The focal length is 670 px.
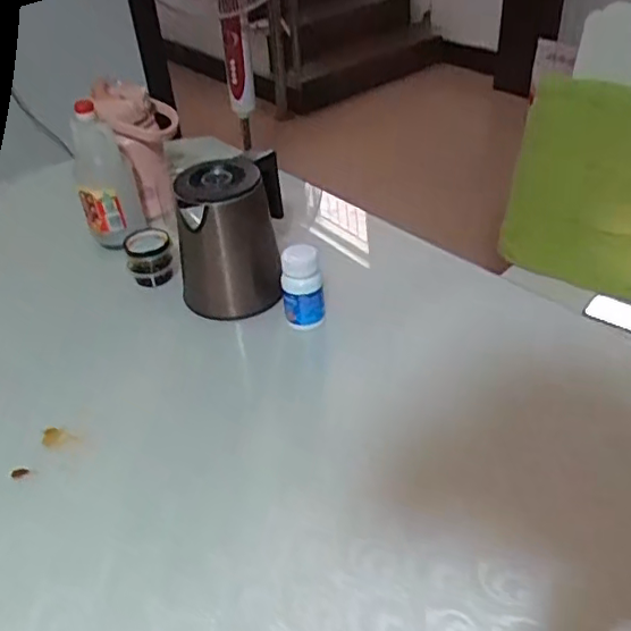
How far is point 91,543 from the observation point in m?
0.637

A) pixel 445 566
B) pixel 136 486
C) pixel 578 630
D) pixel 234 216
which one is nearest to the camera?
pixel 578 630

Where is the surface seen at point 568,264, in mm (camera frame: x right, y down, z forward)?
(521, -104, 1384)

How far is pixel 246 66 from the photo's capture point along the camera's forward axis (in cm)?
187.9

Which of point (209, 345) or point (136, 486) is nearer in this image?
point (136, 486)

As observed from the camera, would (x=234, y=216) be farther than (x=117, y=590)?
Yes

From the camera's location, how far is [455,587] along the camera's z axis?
0.574 m

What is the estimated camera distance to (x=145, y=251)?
3.136 feet

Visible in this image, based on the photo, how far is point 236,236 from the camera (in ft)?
2.773

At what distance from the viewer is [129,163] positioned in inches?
41.74

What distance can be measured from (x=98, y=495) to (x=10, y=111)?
1.452 metres

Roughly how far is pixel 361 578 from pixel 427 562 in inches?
2.43

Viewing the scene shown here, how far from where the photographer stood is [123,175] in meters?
0.998

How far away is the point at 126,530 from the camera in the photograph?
0.645 metres

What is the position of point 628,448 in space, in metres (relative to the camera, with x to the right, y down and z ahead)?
(0.307, 0.131, 0.656)

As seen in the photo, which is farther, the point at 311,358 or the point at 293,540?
the point at 311,358

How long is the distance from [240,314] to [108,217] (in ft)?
0.947

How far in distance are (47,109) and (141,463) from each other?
4.734 feet

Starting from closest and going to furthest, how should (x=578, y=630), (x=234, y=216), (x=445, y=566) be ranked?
(x=578, y=630), (x=445, y=566), (x=234, y=216)

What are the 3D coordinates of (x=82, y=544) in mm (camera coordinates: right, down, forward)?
(-226, 221, 638)

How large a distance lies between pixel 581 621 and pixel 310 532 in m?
0.240

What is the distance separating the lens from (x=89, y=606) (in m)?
0.589

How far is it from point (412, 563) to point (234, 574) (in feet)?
0.530
